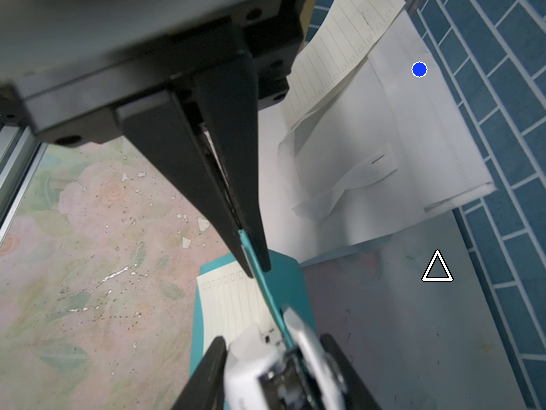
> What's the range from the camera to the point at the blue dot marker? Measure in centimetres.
18.2
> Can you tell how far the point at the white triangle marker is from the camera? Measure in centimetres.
40.9
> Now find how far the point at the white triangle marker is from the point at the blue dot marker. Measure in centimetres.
34.7
